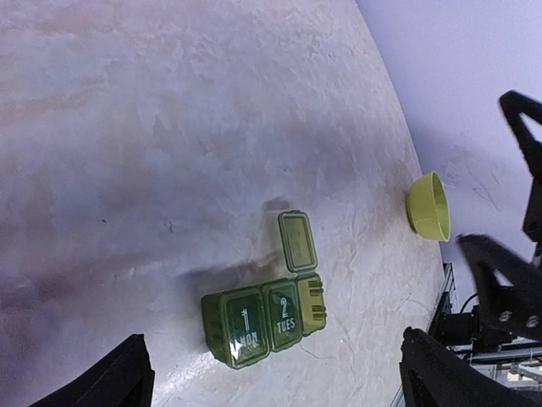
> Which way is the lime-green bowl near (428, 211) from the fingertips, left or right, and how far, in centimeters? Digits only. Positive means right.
22.5
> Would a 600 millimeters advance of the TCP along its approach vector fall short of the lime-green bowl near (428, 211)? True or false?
False.
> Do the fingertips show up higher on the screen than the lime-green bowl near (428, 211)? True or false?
False.
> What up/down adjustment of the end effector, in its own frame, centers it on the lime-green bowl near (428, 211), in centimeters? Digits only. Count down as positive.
9.5
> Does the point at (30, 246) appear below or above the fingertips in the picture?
Above.
